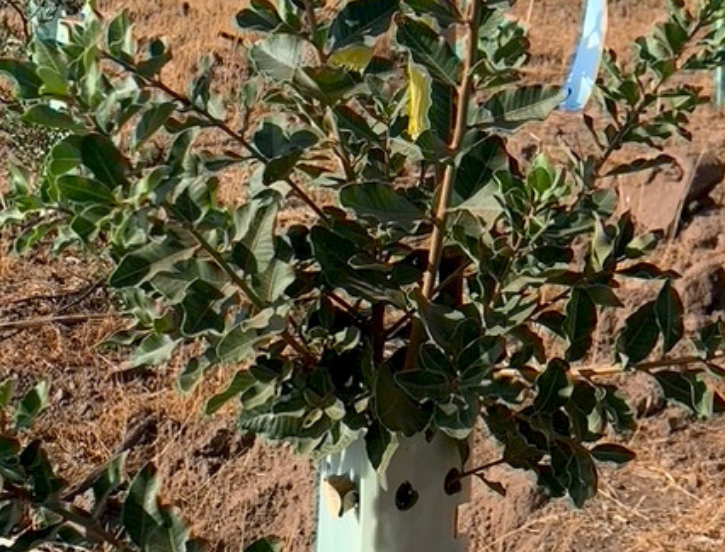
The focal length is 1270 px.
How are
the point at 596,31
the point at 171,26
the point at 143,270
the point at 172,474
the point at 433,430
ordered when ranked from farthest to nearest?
the point at 171,26 → the point at 172,474 → the point at 596,31 → the point at 433,430 → the point at 143,270

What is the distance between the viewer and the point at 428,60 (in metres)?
0.80

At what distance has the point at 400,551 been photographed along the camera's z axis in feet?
3.11

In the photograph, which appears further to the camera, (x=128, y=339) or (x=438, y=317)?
(x=128, y=339)

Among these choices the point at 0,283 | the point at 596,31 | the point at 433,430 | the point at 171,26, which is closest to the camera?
the point at 433,430

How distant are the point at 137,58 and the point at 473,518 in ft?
6.63

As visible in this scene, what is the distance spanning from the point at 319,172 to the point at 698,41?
36 centimetres

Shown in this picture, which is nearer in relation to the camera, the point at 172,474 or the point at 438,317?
the point at 438,317

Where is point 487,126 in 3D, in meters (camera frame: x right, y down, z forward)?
(0.08, -0.10, 0.82)

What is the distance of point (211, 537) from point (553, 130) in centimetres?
351

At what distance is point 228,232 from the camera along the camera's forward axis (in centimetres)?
86

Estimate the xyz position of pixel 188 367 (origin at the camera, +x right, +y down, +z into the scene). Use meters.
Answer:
(-0.13, 0.07, 0.93)

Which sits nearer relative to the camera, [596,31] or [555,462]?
[555,462]

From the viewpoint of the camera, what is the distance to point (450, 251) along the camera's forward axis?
950mm

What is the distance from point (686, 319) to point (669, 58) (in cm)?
258

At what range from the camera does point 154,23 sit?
406 inches

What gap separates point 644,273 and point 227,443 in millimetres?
2075

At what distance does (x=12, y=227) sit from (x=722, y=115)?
4.55 meters

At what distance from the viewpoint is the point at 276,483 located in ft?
9.09

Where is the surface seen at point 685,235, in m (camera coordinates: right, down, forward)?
(1.15, -0.14, 4.53)

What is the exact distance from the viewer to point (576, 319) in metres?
0.94

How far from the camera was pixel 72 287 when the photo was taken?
4064 mm

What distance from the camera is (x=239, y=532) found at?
272 centimetres
